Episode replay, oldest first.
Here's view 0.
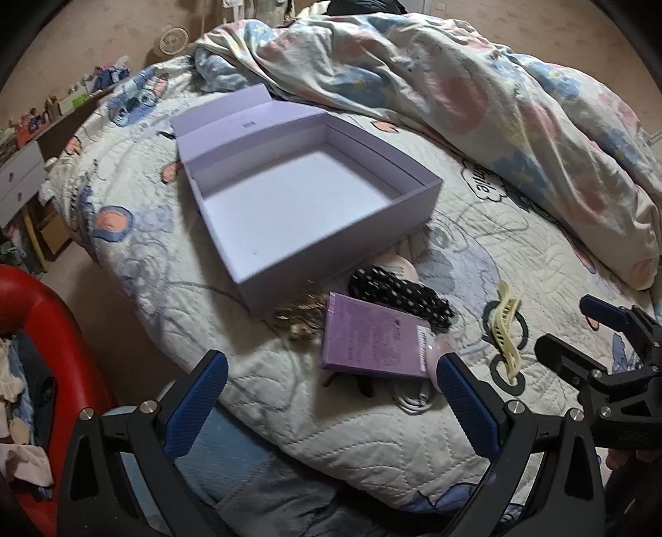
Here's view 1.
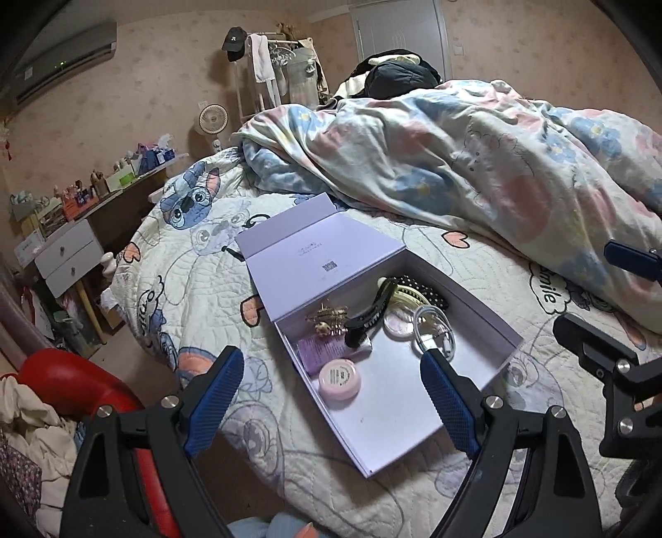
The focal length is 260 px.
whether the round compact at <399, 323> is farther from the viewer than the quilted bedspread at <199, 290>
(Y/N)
N

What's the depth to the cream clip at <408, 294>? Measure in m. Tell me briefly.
Roughly 0.342 meters from the viewpoint.

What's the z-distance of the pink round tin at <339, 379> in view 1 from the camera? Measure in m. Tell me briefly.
Somewhere near 0.280 meters.

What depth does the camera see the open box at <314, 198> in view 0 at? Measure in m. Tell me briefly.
0.293 meters, roughly.

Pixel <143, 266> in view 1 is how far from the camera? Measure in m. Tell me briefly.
About 0.493 meters.

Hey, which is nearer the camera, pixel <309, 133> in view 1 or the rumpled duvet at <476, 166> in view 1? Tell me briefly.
The rumpled duvet at <476, 166> in view 1 is nearer the lens.

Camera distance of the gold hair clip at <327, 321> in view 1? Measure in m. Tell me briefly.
Somewhere near 0.330 meters.

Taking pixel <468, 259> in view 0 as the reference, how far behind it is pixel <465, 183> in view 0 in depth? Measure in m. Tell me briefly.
Looks like 0.081 meters.

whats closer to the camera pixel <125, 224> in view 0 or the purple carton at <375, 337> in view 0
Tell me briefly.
That's the purple carton at <375, 337> in view 0.

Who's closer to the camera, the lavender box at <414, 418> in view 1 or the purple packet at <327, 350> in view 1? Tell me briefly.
Should be the lavender box.

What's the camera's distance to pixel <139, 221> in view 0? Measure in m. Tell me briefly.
Close to 0.258 meters.

